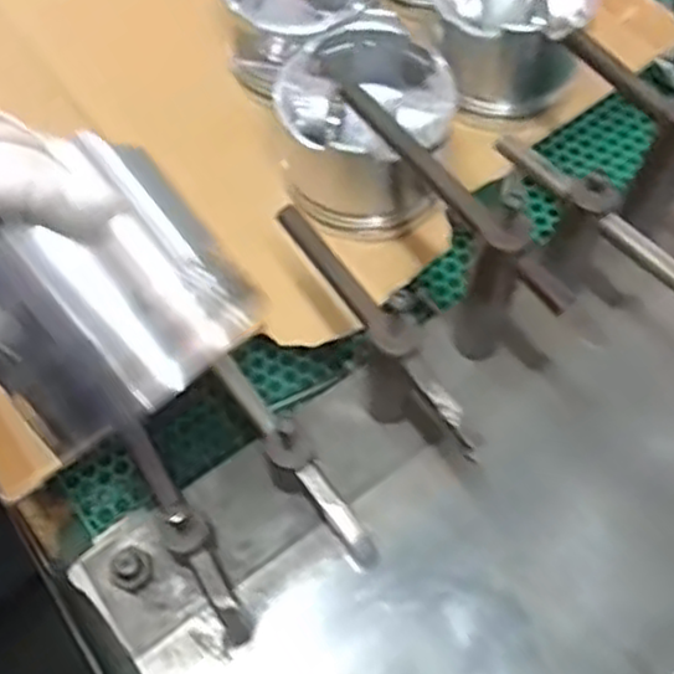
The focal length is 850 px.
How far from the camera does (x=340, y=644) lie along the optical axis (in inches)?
15.40

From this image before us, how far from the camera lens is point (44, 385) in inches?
11.70

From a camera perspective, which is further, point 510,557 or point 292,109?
point 292,109

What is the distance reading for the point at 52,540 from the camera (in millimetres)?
558

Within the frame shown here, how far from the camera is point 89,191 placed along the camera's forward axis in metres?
0.270

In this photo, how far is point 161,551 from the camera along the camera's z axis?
420 mm

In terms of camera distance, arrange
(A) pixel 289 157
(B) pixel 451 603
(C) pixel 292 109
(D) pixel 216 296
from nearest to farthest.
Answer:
(D) pixel 216 296, (B) pixel 451 603, (C) pixel 292 109, (A) pixel 289 157

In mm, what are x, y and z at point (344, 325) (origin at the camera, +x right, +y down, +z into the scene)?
(4, -7, 495)

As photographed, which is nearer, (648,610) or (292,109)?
(648,610)

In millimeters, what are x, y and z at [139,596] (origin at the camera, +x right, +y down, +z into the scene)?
(-95, 124, 408)

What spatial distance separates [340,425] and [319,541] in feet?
0.216

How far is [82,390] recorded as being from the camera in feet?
0.977

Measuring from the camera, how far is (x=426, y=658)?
389 millimetres

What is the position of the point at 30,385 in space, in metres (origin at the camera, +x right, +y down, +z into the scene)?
(-0.109, 0.017, 0.297)

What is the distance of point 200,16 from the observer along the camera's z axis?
668 mm

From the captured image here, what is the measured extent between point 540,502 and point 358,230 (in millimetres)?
198

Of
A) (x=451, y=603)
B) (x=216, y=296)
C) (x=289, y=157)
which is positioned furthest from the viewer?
(x=289, y=157)

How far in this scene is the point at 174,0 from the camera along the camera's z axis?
2.276 ft

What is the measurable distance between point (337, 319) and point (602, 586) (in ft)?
0.649

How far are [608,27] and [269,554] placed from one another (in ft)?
1.494

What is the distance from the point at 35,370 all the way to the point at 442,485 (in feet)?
0.696

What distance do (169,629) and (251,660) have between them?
44 mm

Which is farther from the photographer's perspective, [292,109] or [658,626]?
[292,109]
